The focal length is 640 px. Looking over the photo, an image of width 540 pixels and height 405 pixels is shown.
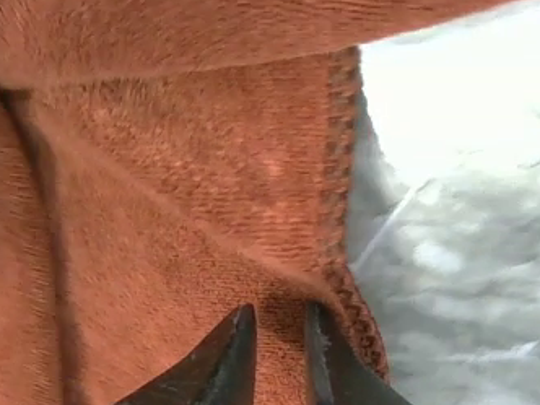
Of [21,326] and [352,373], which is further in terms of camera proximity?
[21,326]

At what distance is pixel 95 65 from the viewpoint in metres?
0.144

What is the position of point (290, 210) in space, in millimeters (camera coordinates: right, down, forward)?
(4, 2, 136)

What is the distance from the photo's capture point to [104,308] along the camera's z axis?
0.179m

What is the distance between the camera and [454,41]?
11.3 centimetres

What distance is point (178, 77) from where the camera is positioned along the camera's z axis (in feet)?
0.459

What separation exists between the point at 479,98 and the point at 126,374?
12.6cm

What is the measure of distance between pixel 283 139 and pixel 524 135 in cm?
4.7

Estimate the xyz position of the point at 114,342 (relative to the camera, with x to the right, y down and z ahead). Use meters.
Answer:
(-0.044, 0.040, 0.182)

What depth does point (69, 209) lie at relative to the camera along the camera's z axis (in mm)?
173

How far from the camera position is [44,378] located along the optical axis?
0.191 metres

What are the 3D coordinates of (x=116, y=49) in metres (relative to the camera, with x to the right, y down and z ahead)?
(-0.032, -0.032, 0.138)

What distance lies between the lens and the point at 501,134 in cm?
11.4

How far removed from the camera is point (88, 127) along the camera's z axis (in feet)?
0.513

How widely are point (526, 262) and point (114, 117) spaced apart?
0.096m

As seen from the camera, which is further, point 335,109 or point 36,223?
point 36,223

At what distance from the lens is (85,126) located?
6.18 inches

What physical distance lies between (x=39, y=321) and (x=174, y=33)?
0.099m

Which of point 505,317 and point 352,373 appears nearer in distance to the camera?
point 352,373

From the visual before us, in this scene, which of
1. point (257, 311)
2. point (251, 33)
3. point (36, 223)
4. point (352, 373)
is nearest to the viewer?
point (352, 373)

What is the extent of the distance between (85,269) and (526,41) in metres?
0.125

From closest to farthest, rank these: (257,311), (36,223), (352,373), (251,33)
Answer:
(352,373) < (251,33) < (257,311) < (36,223)

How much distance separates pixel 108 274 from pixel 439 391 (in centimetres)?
9.1
